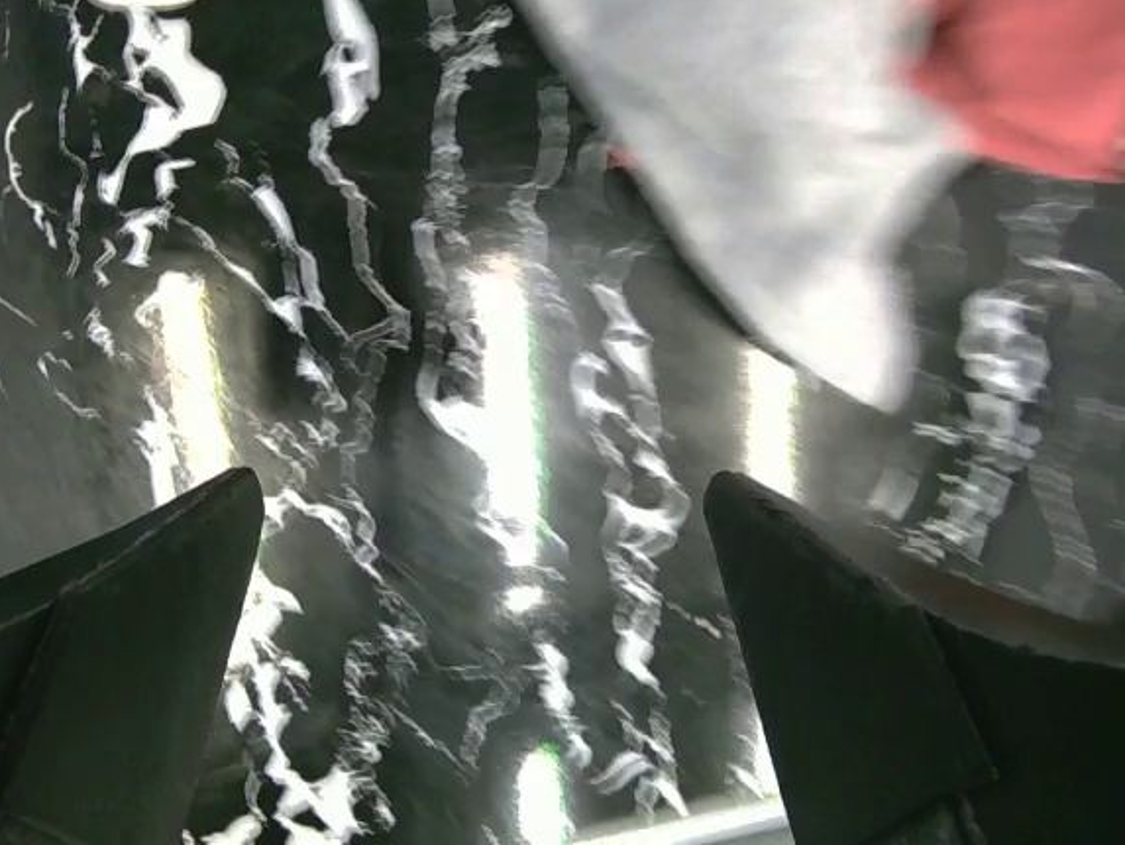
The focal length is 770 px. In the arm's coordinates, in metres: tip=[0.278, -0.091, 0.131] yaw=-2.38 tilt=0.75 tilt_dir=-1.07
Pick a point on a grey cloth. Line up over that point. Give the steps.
Grey cloth: at (752, 118)
Going straight down, the gripper lands at: (415, 389)
Error right in the image ≈ 0.087 m
Error up in the image ≈ 0.083 m
Image right, in the arm's axes = (cos(yaw), sin(yaw)) = (cos(-2.38), sin(-2.38)) = (-0.724, -0.690)
Image up, in the arm's axes = (-sin(yaw), cos(yaw)) = (0.690, -0.724)
Move = error right × image right + error up × image up = 0.087 × (-0.724, -0.690) + 0.083 × (0.690, -0.724) = (-0.006, -0.120) m
New position = tip + move = (0.278, -0.091) + (-0.006, -0.120) = (0.272, -0.211) m
Length of the move = √((-0.006)² + (-0.120)²) = 0.120 m
Lined up already (within 0.02 m)? 0.120 ≥ 0.02, so no
